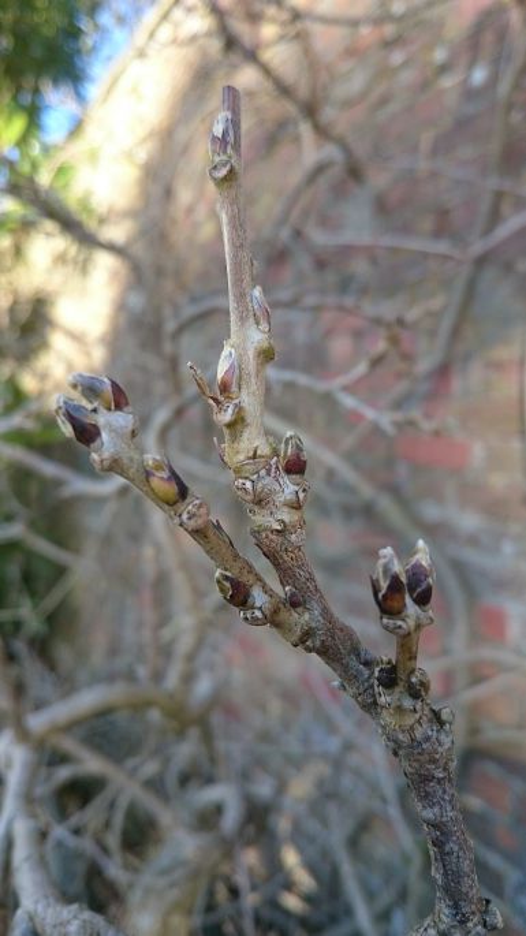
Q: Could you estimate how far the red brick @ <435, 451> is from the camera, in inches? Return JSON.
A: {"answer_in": 86.4}
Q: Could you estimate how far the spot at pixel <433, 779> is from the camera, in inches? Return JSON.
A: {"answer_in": 30.2}
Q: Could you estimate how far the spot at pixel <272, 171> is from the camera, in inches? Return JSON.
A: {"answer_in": 104.4}
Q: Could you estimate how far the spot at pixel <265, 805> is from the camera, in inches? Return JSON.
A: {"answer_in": 88.6}
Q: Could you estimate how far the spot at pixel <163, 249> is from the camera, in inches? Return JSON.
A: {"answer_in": 93.6}
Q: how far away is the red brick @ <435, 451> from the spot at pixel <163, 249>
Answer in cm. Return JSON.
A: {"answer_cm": 79.6}
